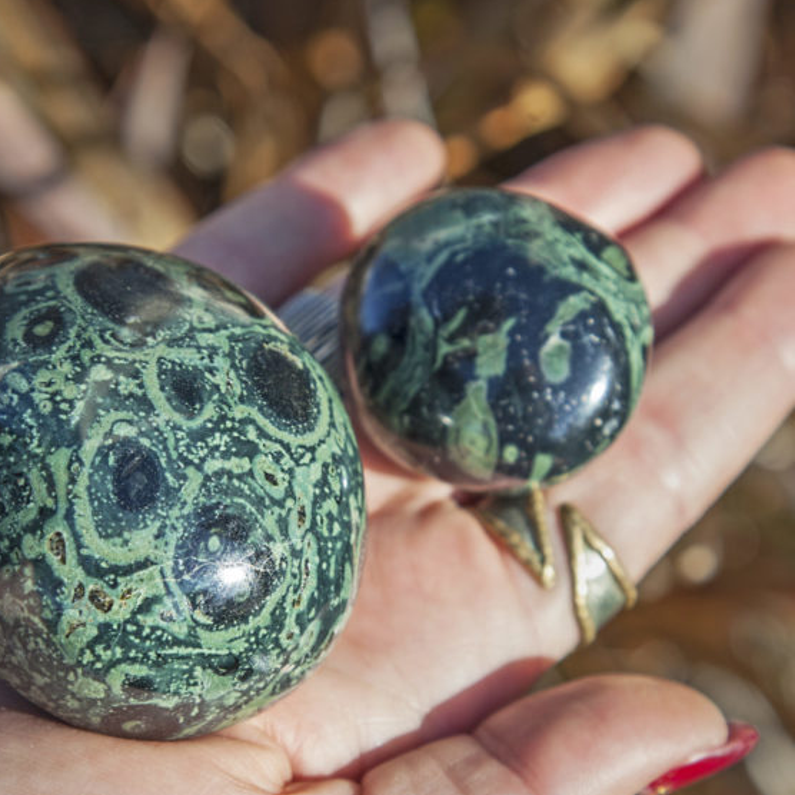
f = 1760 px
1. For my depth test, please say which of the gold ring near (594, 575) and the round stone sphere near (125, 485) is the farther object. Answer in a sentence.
Of the gold ring near (594, 575) and the round stone sphere near (125, 485), the one with the larger depth is the gold ring.
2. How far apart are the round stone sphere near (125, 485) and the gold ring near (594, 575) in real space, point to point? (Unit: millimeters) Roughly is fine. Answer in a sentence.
From the round stone sphere near (125, 485) to the gold ring near (594, 575) it is 71 mm.
